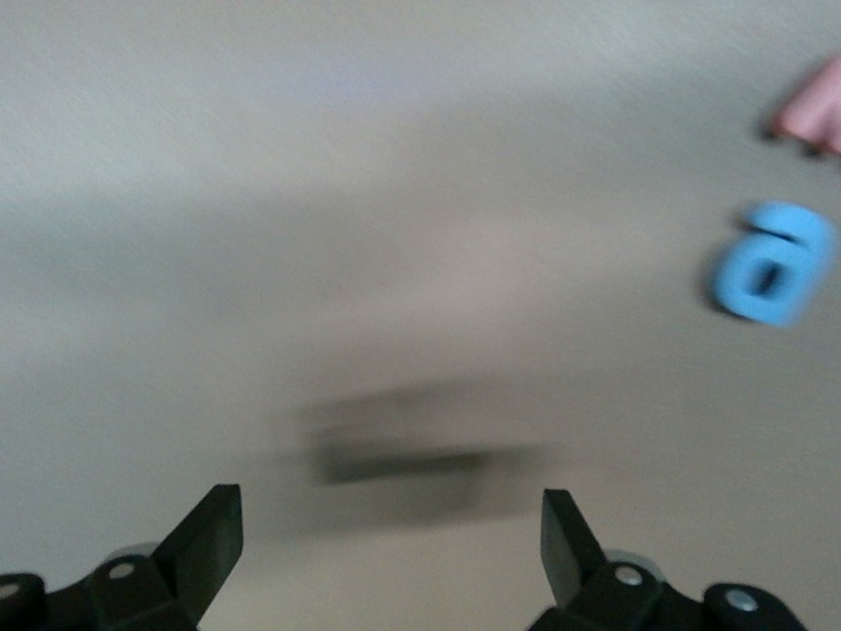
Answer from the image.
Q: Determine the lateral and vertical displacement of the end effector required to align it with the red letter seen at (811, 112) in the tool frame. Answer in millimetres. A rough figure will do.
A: right: 115 mm and up: 120 mm
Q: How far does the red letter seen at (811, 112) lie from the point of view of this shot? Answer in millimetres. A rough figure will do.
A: 136 mm
